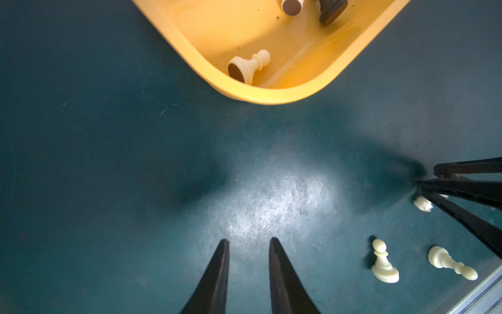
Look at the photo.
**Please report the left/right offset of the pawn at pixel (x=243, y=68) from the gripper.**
Left by 0.004 m.

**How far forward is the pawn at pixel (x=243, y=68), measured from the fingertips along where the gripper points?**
0.069 m.

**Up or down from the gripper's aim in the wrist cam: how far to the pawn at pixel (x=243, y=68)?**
Up by 0.082 m.

